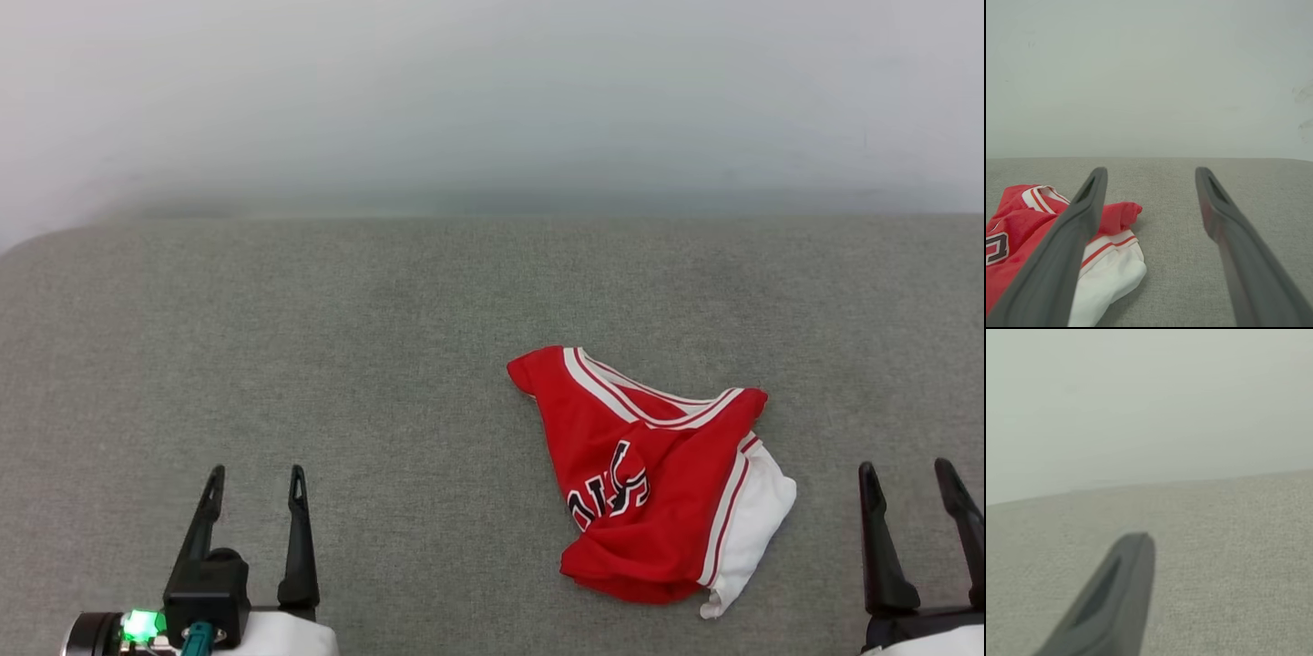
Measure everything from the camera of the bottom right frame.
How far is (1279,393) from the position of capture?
2.099 feet

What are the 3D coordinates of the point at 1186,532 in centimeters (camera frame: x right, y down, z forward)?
(2.7, 2.9, 40.7)

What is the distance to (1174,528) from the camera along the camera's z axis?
1.364 feet

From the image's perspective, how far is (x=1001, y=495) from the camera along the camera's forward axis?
2.735 feet

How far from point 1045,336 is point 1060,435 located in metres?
0.126

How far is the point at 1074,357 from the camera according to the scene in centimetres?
69.9

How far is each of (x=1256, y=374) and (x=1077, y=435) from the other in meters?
0.248

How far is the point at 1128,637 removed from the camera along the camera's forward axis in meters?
0.089

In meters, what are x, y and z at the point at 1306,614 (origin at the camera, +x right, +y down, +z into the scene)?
(0.084, 0.066, 0.287)

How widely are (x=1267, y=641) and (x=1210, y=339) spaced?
44.1 centimetres

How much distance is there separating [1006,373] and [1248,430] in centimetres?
30.4

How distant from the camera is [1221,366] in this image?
0.647m

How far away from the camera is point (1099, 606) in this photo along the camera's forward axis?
92 mm

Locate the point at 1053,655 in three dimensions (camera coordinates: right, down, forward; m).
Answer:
(-0.013, 0.023, 0.081)

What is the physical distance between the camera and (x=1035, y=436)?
76.8 cm

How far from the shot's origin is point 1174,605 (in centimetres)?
32.7
